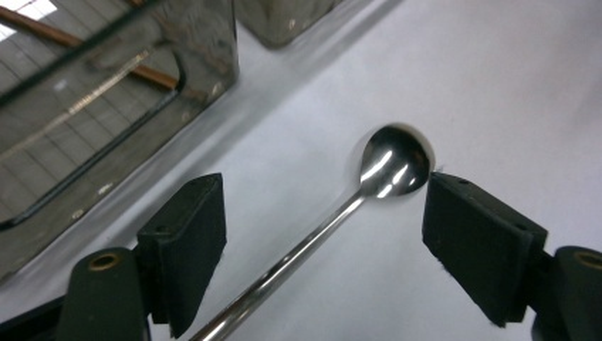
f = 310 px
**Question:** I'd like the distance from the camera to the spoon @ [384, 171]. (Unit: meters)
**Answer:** around 0.161 meters

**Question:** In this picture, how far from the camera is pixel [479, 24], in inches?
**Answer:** around 8.0 inches

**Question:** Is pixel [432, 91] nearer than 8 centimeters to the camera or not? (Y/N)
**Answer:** N

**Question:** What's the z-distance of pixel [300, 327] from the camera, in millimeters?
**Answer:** around 137 millimeters

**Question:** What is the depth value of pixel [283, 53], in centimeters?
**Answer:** around 17.8 centimeters

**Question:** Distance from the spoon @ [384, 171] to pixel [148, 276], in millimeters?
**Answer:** around 124 millimeters

